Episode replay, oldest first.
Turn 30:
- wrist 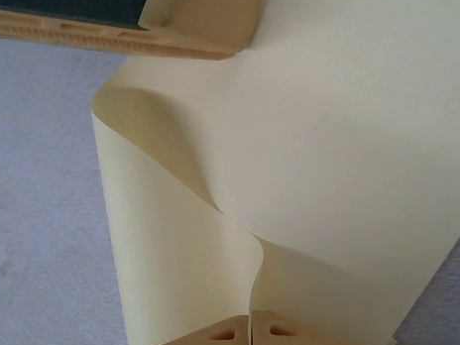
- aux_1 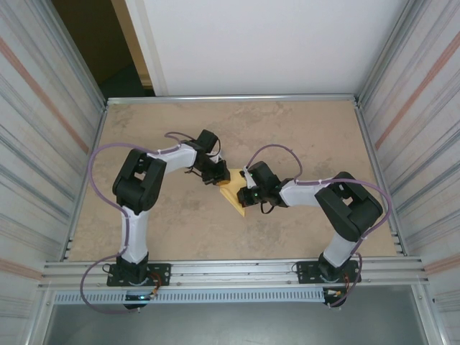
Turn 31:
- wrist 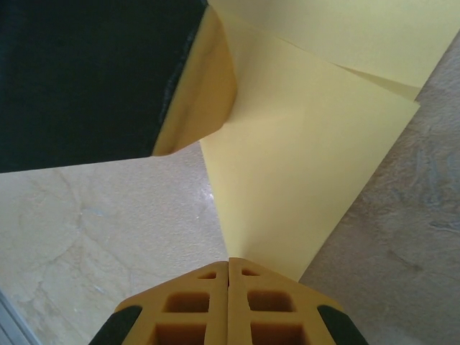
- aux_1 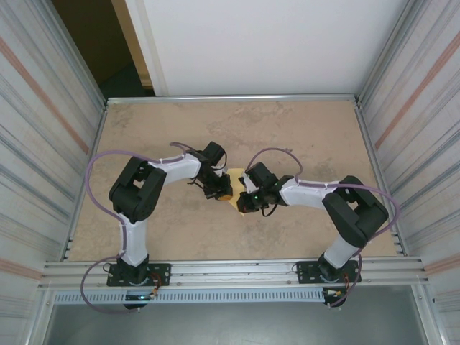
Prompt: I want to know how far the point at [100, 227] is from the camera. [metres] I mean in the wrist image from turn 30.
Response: I'd estimate 0.124 metres.

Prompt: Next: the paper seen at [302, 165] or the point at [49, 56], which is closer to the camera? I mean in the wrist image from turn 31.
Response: The point at [49, 56].

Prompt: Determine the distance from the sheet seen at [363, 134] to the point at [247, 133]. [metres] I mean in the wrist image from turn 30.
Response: Roughly 0.029 metres in a straight line.

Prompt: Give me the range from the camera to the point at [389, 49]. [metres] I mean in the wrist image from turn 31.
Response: It's 0.073 metres away.

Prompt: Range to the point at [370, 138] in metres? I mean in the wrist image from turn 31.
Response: It's 0.079 metres away.

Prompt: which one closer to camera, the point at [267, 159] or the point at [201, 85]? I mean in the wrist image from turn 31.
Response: That would be the point at [201, 85].

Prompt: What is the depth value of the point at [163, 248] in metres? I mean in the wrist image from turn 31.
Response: The camera is 0.129 metres from the point at [163, 248].

